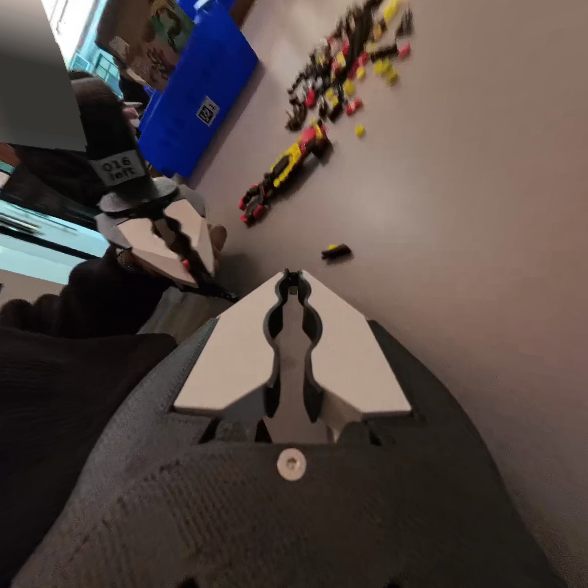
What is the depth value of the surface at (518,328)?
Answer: Its depth is about 10.5 centimeters.
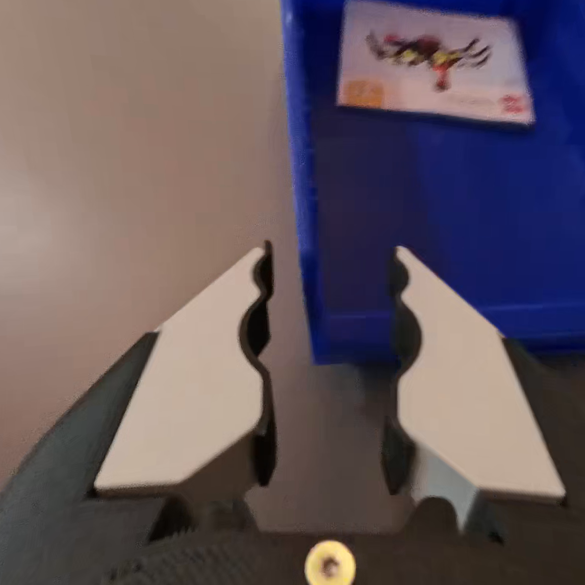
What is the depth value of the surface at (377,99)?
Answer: Its depth is about 27.0 centimeters.
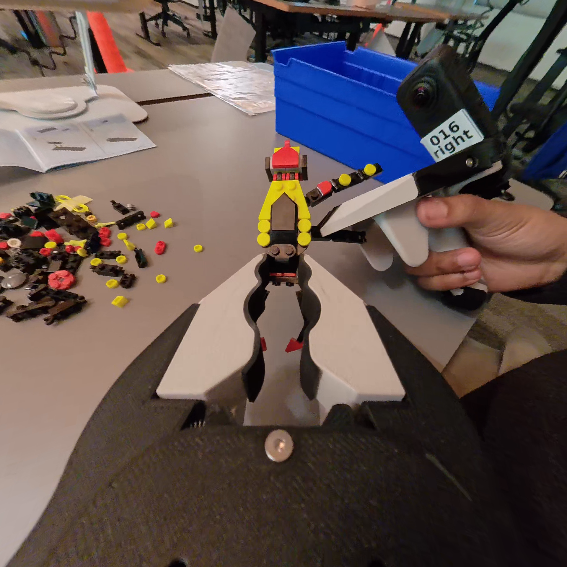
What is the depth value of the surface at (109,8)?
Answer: Its depth is about 28.3 centimeters.
